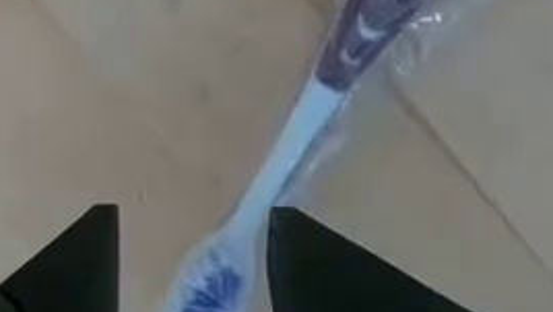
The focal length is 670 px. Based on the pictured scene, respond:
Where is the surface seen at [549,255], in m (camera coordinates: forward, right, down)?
(0.139, 0.049, 0.018)

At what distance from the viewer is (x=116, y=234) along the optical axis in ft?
0.30

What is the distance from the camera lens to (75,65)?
0.422 feet

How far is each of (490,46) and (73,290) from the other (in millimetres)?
91

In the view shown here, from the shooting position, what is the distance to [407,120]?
133 mm

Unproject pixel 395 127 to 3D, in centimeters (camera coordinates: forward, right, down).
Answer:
(13.4, 2.1, -0.6)

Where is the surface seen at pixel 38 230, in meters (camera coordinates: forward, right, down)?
(0.135, -0.050, 0.016)

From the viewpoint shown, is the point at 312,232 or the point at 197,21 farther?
the point at 197,21

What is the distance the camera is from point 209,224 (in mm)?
136

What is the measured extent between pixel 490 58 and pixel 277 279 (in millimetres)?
61

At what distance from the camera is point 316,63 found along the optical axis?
130 mm

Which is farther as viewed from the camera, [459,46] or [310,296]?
[459,46]

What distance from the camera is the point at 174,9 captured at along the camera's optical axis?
12.7 cm

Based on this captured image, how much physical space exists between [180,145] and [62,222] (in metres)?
0.03

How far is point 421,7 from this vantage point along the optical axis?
0.13 m

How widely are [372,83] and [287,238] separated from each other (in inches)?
1.83

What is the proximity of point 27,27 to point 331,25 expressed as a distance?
0.06 meters

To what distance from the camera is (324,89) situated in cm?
13.1

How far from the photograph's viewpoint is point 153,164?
133 mm

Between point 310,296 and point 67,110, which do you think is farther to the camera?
point 67,110
